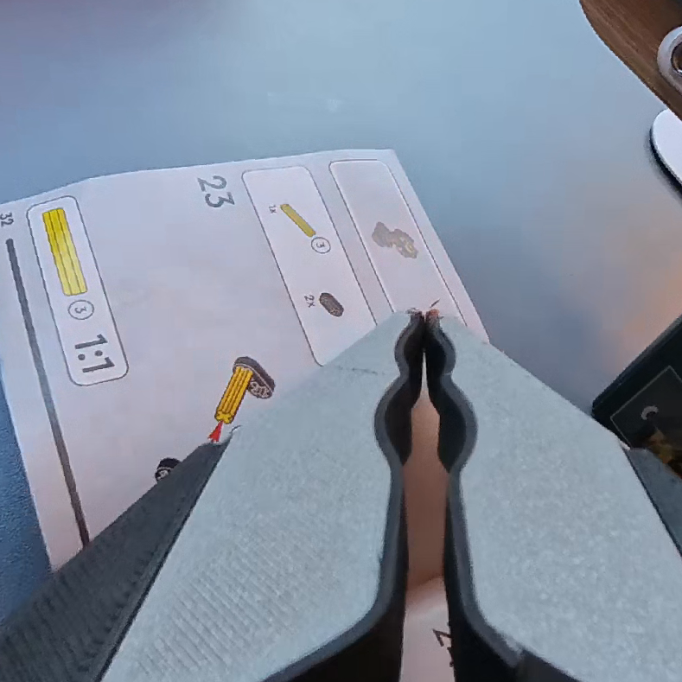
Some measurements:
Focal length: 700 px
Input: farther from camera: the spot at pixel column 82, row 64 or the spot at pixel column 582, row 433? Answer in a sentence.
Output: Between the spot at pixel column 582, row 433 and the spot at pixel column 82, row 64, the one that lies farther from the camera is the spot at pixel column 82, row 64.
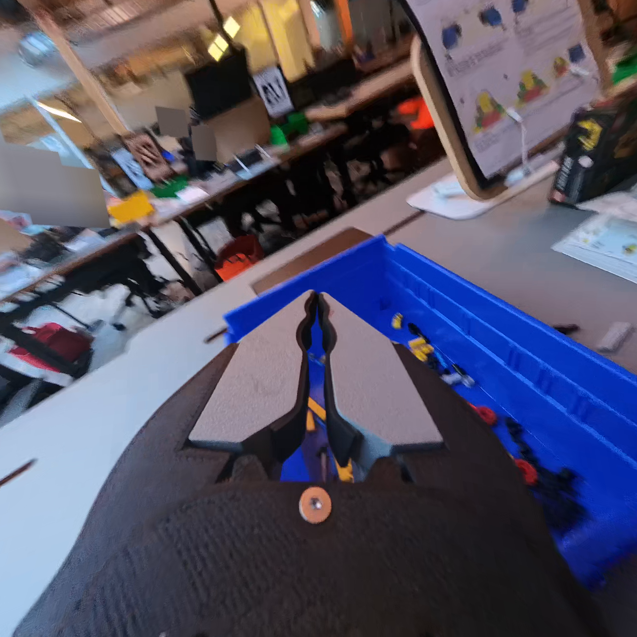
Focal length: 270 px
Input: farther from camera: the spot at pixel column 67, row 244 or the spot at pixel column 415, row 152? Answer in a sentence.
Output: Between the spot at pixel column 415, row 152 and the spot at pixel column 67, row 244, the one that lies farther from the camera is the spot at pixel column 415, row 152.
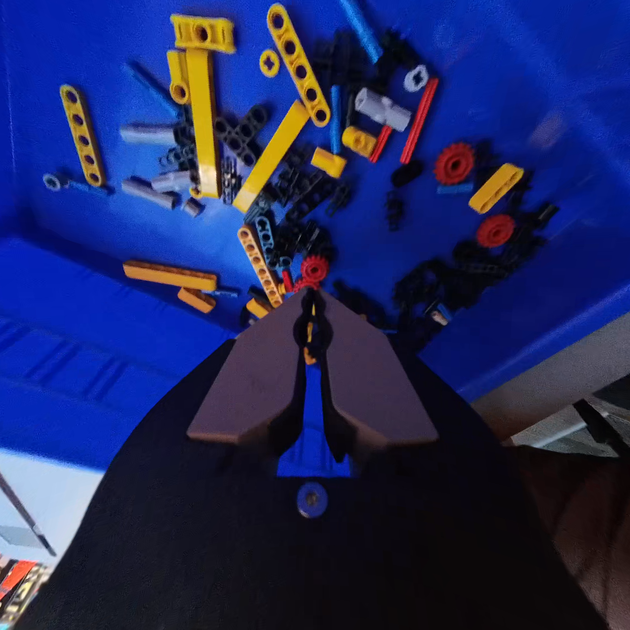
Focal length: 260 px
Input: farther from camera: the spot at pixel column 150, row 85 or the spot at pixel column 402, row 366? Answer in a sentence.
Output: Between the spot at pixel column 402, row 366 and the spot at pixel column 150, row 85, the one that lies farther from the camera is the spot at pixel column 150, row 85.
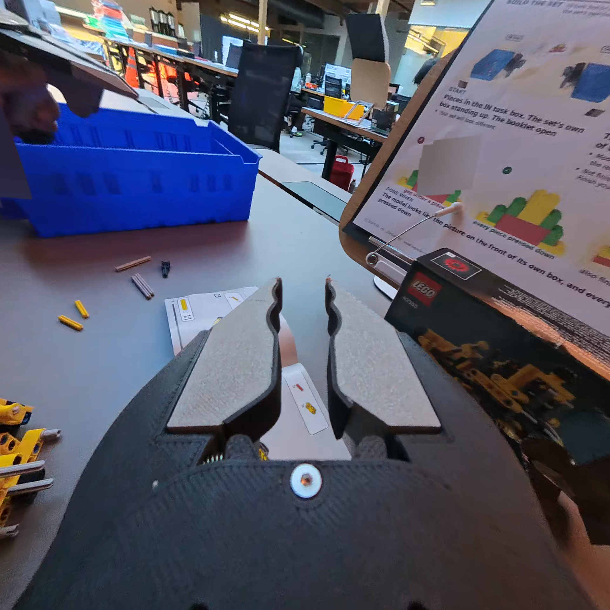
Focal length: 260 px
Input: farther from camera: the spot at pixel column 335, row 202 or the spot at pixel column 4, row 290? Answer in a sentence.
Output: Between the spot at pixel column 4, row 290 and the spot at pixel column 335, row 202, the one that lies farther from the camera is the spot at pixel column 335, row 202.
